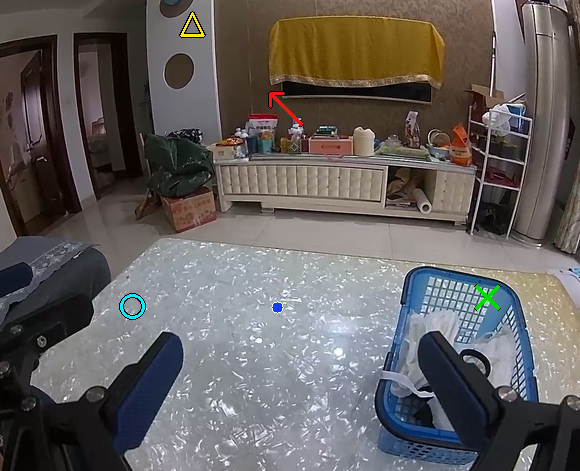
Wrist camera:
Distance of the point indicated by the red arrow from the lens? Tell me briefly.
Roughly 181.9 cm from the viewpoint.
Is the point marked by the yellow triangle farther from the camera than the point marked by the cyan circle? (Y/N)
Y
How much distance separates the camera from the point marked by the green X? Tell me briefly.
About 32.9 cm from the camera.
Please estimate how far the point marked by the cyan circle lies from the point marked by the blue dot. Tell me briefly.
Somewhere around 30.9 cm.
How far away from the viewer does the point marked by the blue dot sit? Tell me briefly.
About 50.2 cm from the camera.
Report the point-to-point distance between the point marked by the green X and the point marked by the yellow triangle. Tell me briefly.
My estimate is 243.9 cm.
